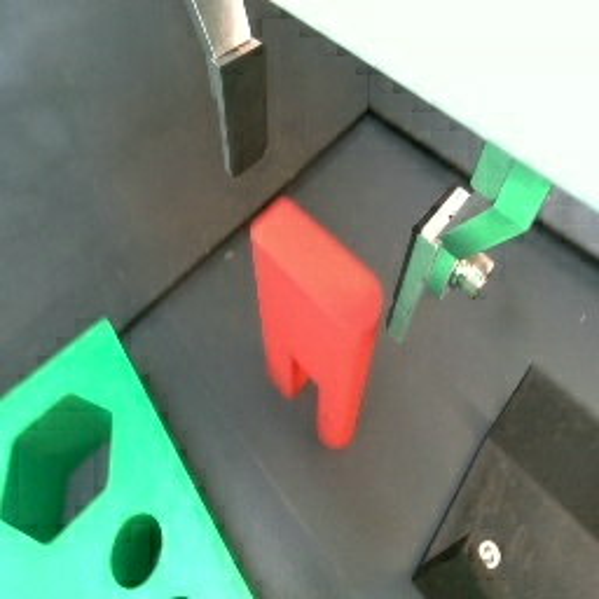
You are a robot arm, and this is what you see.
deeper of point (x=443, y=448) and point (x=31, y=522)	Point (x=443, y=448).
point (x=501, y=300) distance to camera	0.26 metres.
depth reading for point (x=518, y=532)	0.19 metres.
point (x=501, y=300) to point (x=139, y=408) dist	0.25 metres.
camera depth of point (x=342, y=143)	0.35 metres.
lens-to-point (x=427, y=141) distance	0.33 metres.
